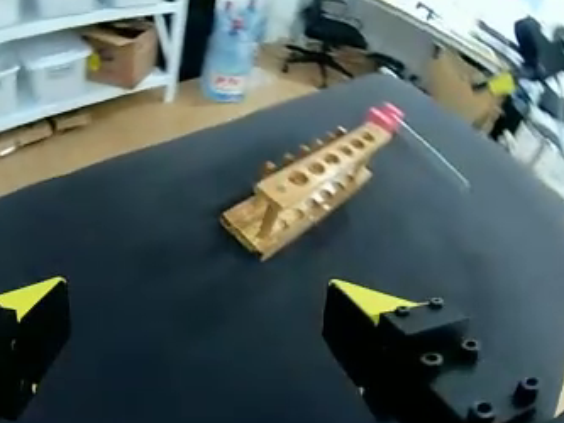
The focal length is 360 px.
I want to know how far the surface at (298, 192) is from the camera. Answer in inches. Close to 13.5 inches.
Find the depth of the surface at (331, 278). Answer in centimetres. Maybe 39.2 centimetres.
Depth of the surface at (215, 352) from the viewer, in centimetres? About 29.6 centimetres from the camera.
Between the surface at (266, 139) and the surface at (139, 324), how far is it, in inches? Roughly 13.4 inches in a straight line.
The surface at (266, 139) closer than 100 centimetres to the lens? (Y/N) Y.
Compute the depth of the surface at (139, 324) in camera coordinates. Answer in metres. About 0.288 metres from the camera.
